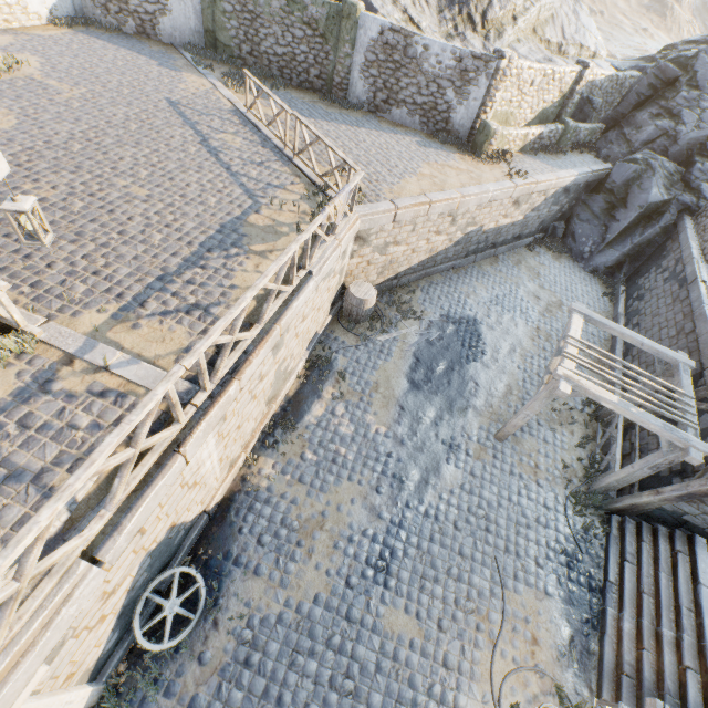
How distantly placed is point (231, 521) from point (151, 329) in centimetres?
430

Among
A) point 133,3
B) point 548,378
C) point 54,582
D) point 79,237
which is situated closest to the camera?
point 54,582

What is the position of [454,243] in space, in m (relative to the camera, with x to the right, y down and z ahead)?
(3.93, -4.32, 13.88)

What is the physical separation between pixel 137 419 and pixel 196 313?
3.06 m

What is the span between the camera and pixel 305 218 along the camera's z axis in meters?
9.33

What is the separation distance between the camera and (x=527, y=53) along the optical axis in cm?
1827

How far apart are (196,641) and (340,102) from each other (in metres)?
18.3

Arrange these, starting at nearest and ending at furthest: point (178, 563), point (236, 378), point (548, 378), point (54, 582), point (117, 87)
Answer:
1. point (54, 582)
2. point (236, 378)
3. point (178, 563)
4. point (548, 378)
5. point (117, 87)

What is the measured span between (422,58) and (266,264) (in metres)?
12.0

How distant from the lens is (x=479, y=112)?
14.2m

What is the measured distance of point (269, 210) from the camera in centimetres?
922

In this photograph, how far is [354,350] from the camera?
11164 millimetres

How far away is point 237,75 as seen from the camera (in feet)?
47.4

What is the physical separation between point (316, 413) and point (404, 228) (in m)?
6.48

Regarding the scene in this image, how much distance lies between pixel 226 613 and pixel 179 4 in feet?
72.5

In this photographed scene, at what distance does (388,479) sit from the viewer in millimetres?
8742

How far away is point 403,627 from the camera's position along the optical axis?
22.7 ft

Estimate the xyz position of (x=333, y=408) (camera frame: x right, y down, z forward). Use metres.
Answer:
(-0.56, 1.50, 9.69)

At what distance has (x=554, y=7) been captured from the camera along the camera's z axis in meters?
21.2

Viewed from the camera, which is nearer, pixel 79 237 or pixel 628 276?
pixel 79 237

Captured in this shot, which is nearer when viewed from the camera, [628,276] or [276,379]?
[276,379]

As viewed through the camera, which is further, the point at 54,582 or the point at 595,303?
the point at 595,303

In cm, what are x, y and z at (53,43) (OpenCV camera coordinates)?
(-1141, -1179, 1345)
